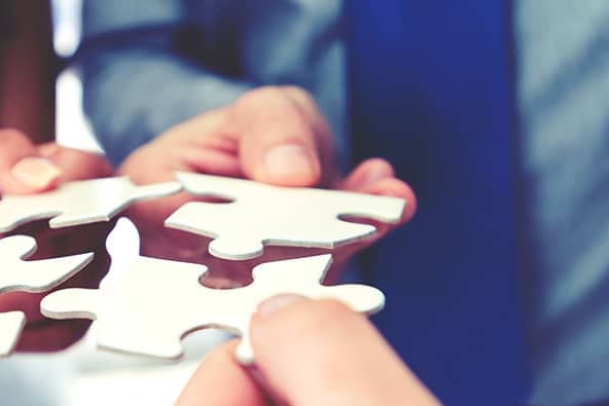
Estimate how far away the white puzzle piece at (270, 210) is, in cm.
47.5
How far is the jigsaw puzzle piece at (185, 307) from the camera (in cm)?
43.4
